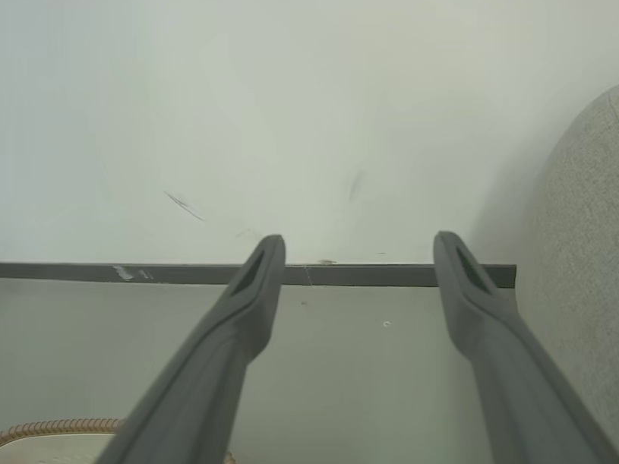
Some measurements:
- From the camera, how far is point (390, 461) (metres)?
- about 0.400 m
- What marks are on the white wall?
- The wall has a few faint dark scuff marks.
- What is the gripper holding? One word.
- Nothing
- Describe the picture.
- Two grey gripper fingers reach over a plain grey floor toward a white wall with a dark baseboard, with a grey textured rounded object on the right and part of a pale item with a braided-looking rim at the bottom left.
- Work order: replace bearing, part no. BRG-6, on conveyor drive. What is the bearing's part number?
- The bearing's part number is BRG-6.
